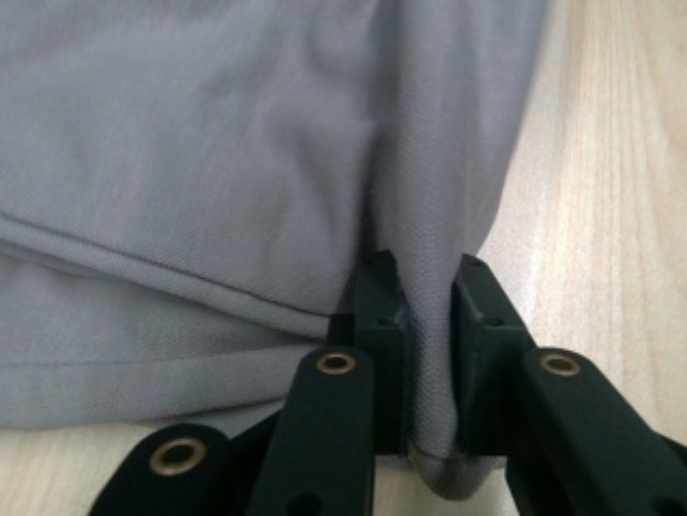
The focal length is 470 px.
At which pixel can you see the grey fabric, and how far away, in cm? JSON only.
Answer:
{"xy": [245, 162], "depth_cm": 10.8}

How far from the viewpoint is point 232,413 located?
0.091 metres

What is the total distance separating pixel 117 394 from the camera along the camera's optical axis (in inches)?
3.59

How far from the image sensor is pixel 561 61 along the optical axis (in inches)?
5.43

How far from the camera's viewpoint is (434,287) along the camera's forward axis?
0.275 feet

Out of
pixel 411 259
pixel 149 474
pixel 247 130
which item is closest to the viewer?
pixel 149 474

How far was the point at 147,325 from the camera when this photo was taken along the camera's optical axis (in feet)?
0.313

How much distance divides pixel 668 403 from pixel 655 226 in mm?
46

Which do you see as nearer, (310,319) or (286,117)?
(310,319)

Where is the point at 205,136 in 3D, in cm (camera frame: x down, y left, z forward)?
(-2.9, 3.2, 11.2)

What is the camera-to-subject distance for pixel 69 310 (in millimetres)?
96

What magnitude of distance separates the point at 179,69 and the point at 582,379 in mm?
116

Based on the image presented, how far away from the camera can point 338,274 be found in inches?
3.81

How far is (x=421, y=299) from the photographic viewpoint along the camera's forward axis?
83 mm

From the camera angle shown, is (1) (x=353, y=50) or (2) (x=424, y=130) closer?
(2) (x=424, y=130)

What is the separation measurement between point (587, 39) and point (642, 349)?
9.6cm

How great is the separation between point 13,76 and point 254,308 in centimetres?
8.7

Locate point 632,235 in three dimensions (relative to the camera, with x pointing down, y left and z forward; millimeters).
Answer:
(-6, -77, 119)
